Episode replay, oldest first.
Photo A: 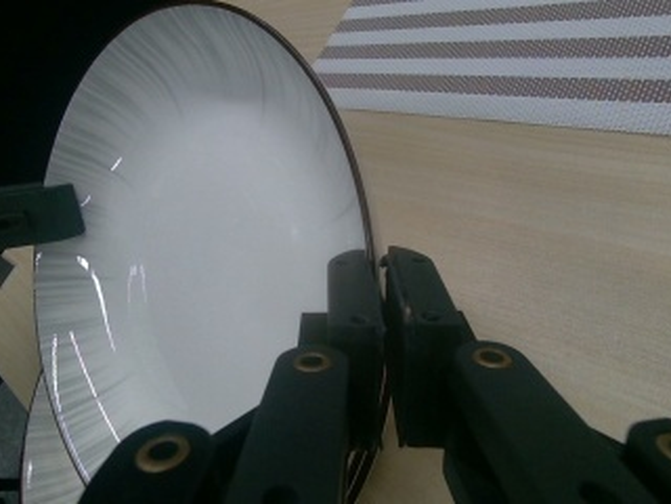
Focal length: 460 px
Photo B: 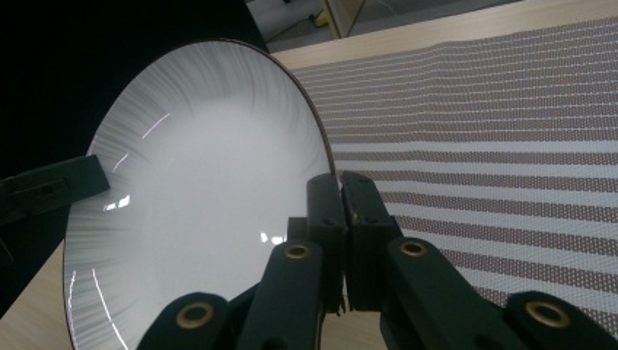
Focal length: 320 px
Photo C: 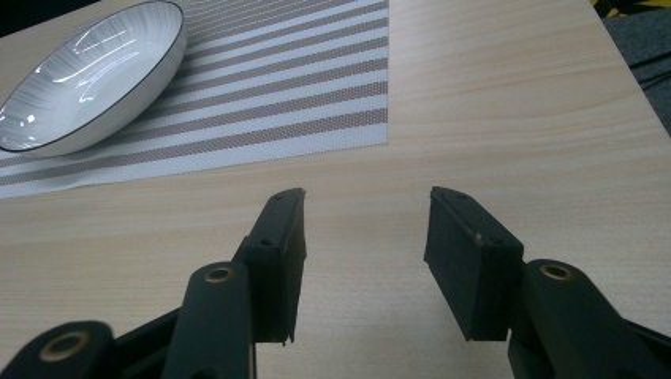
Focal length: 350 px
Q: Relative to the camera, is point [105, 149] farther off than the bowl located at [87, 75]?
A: No
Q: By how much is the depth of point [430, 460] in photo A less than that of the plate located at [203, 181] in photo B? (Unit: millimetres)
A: 28
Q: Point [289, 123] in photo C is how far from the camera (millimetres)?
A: 218
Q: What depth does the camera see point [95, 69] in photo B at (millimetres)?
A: 960
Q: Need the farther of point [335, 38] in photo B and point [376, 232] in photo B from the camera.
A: point [335, 38] in photo B
